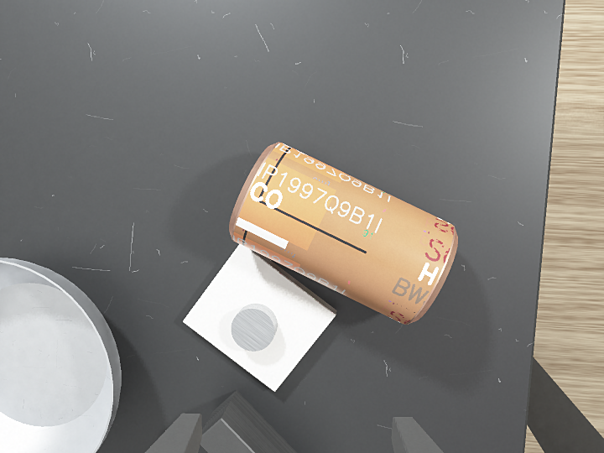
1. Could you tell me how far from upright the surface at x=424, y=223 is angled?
33 degrees
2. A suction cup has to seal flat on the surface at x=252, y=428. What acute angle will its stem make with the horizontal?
0 degrees
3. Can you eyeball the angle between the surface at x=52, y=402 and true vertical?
90 degrees
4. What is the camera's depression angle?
80 degrees
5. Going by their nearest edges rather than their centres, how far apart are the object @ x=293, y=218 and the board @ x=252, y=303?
0.5 inches
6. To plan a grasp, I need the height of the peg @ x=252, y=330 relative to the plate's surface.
0.5 inches
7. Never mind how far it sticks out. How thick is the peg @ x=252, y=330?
1.1 inches
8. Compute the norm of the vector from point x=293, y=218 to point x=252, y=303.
3.6 inches
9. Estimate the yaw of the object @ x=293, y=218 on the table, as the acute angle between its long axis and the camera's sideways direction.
25 degrees
